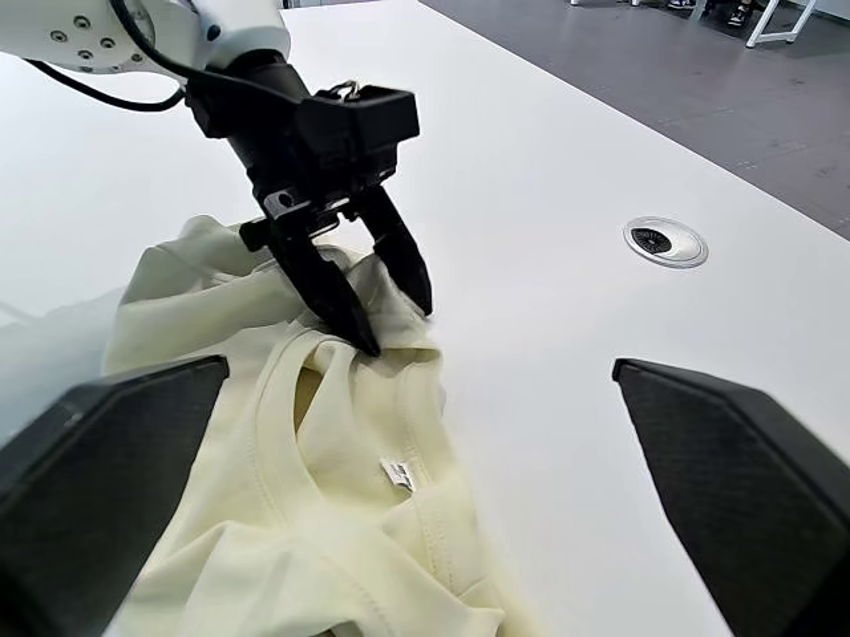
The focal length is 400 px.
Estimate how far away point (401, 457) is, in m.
0.182
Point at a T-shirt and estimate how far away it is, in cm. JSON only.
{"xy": [326, 520], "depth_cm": 15.2}
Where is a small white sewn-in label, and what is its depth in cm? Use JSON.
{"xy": [396, 470], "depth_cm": 17.6}
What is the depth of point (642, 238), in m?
0.307
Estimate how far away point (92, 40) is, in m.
0.182
